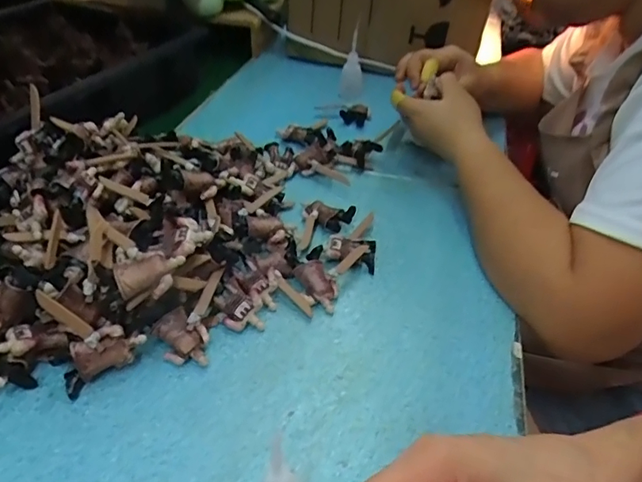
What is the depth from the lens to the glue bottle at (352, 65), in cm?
71.7
